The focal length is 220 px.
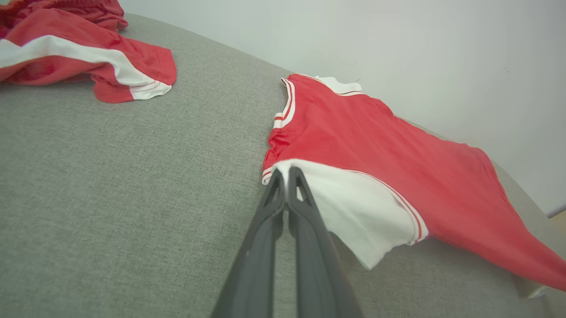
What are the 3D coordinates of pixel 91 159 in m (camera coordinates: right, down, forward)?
(-0.154, -0.007, 0.166)

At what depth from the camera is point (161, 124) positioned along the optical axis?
208mm

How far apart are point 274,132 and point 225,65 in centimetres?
16.7

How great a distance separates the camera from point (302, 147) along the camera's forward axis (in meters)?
0.236

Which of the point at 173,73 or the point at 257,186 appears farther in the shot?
the point at 173,73

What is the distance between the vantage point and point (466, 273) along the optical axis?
0.231 m

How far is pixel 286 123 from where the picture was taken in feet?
0.885

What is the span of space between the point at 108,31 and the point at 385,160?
0.379 meters

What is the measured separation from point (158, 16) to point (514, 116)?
110.2cm

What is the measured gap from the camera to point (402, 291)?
0.194m

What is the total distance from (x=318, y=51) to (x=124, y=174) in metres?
0.558

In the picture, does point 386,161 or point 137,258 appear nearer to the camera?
point 137,258

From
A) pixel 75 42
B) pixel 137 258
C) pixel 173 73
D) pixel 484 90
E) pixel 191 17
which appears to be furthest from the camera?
pixel 484 90

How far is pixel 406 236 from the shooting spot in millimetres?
163

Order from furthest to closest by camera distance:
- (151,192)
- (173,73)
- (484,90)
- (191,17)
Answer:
(484,90), (191,17), (173,73), (151,192)

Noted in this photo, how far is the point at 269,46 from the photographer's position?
0.564 m

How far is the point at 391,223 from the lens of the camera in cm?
15.6

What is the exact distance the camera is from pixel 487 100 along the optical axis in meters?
0.633

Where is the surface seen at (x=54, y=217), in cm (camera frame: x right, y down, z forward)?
(-15.5, 3.4, 13.6)

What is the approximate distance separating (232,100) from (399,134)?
0.249m

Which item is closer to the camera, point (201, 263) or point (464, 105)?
point (201, 263)

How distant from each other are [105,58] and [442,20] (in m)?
0.699

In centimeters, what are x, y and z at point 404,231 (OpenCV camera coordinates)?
(9.2, 4.9, 16.1)
